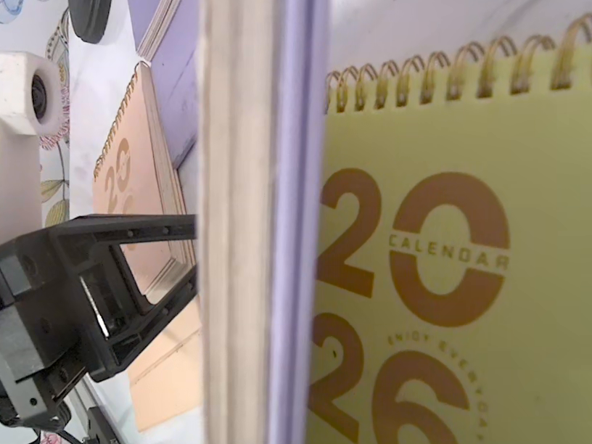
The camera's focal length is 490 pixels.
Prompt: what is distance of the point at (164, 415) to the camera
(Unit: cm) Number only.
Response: 32.2

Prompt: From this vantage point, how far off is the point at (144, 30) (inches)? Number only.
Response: 12.5

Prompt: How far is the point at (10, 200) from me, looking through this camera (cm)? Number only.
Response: 20.1

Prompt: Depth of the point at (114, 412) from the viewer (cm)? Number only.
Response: 42.8

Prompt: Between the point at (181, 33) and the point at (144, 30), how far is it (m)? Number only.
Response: 0.043

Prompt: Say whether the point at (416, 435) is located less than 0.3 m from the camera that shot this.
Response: Yep.

